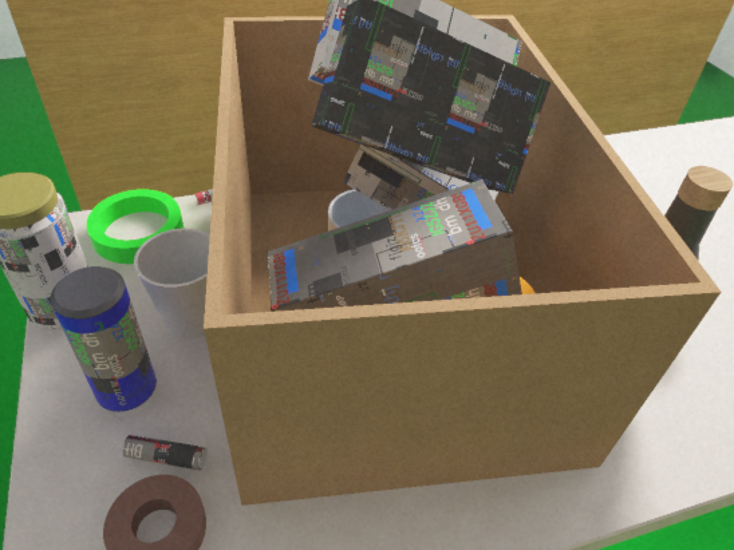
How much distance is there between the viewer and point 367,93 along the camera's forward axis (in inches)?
17.09

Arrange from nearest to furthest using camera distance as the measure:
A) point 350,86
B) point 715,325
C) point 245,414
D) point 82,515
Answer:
point 245,414 < point 350,86 < point 82,515 < point 715,325

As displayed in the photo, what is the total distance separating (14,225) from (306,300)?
10.40 inches

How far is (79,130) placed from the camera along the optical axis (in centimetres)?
92.0

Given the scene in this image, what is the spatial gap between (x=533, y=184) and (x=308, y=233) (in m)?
0.259

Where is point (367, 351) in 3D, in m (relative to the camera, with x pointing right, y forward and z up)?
(0.000, 0.352, -0.045)

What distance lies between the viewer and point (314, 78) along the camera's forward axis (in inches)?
19.81

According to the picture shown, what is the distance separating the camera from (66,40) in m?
0.824

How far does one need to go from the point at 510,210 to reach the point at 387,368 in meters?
0.342

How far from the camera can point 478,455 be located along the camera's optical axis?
46.8 centimetres

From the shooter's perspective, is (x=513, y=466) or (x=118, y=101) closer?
(x=513, y=466)

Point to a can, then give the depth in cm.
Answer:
[105,336], 45.2 cm

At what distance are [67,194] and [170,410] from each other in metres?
1.848

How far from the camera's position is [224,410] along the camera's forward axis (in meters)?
0.375

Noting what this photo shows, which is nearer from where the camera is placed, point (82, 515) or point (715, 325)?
point (82, 515)

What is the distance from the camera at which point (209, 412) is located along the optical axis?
0.530m

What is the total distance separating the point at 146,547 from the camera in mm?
430

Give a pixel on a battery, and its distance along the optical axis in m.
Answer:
[165, 451], 0.483 m

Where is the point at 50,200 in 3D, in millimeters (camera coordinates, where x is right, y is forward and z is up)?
(-268, 502, 63)
